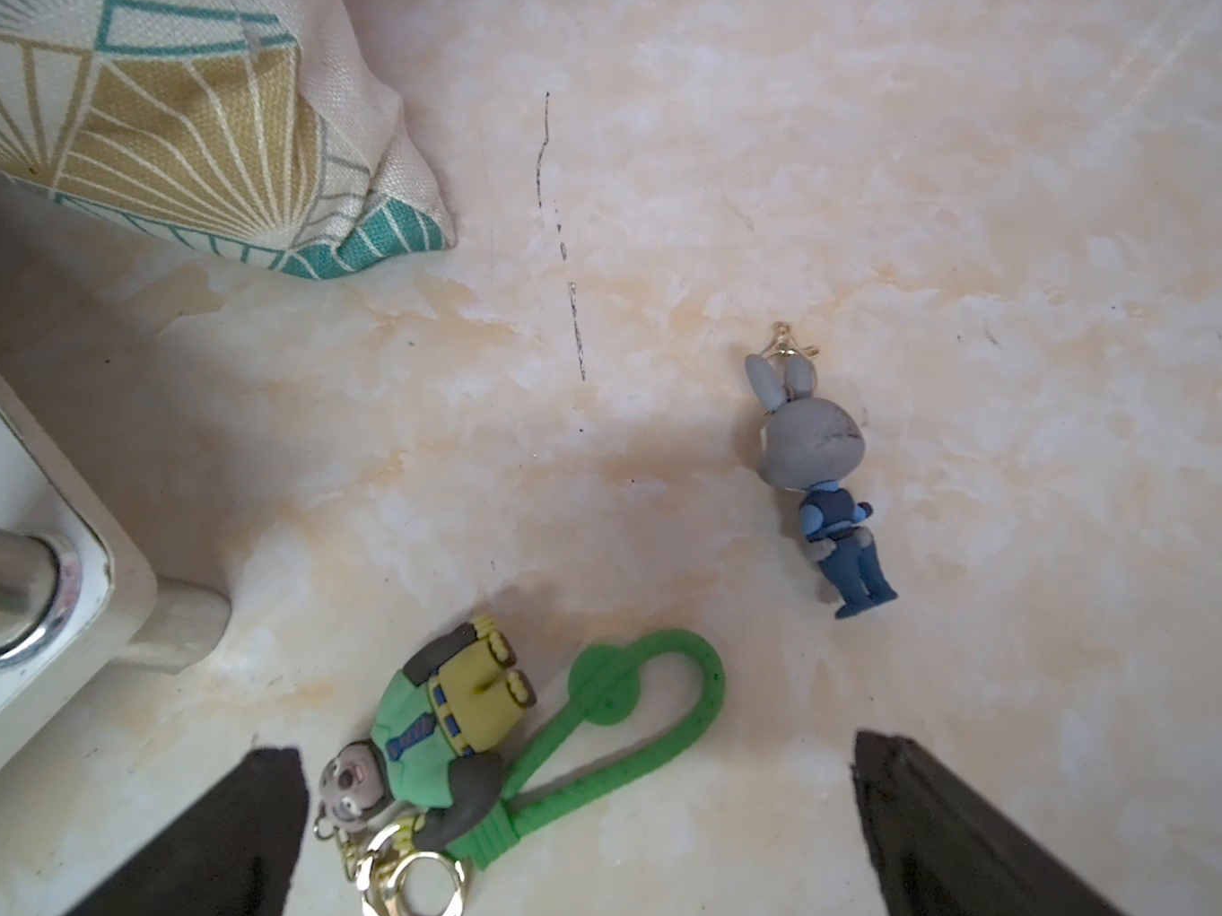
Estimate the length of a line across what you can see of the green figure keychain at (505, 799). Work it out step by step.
Actual span ≈ 12.1 cm
Endpoints: (357, 889), (722, 670)
Span in pixels = √((722 − 357)² + (889 − 670)²) = 426 px
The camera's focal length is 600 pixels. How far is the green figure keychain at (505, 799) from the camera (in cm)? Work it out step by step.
Depth = focal length × actual span / span in pixels = 600 × 12.1 / 426 = 17.0 cm
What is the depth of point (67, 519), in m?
0.150
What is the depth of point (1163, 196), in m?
0.256
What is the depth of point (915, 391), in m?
0.227
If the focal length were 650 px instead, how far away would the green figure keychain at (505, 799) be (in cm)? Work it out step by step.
Depth = focal length × actual span / span in pixels = 650 × 12.1 / 426 = 18.5 cm
